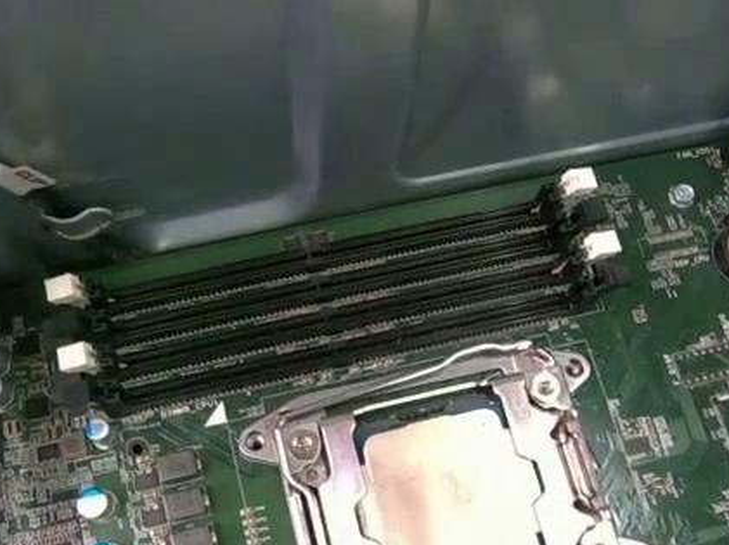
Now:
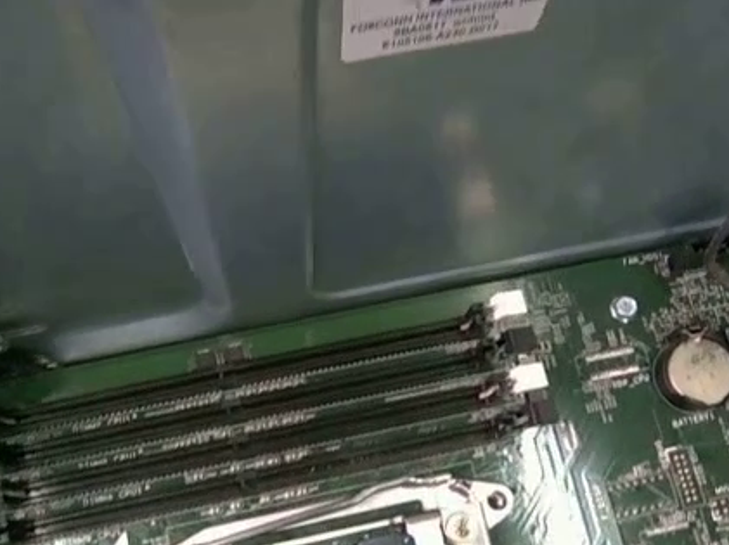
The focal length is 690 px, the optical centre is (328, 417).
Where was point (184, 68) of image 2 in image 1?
out of view
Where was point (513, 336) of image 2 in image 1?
[586, 207]
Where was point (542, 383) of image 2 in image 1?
[616, 248]
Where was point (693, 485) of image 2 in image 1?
out of view
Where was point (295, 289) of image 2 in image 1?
[380, 170]
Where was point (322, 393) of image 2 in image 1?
[404, 272]
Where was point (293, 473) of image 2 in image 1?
[380, 344]
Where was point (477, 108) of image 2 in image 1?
out of view
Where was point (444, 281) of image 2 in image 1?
[513, 170]
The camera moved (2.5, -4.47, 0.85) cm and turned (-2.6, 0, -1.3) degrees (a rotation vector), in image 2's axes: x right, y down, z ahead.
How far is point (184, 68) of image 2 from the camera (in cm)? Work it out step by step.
In image 1: out of view, so can't triangulate
Estimated depth ≈ 9.5 cm
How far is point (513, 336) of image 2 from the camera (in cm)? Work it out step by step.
In image 1: (586, 207)
Lens distortion: small
Corrected for the turn = (586, 207) rotated by (2.6, 0, 1.3) degrees = (595, 178)
Disparity in y = 178 - 336 = -158 px
Pixels from centre = 178 - 417 = -239 px
Depth = (focal length * move down - pixels from centre * move ahead) / disparity = (690 * (-4.47) - (-239) * 0.85) / (-158) = (-3084.3 - (-203.15)) / (-158) = -2881.15 / (-158) = 18.2 cm
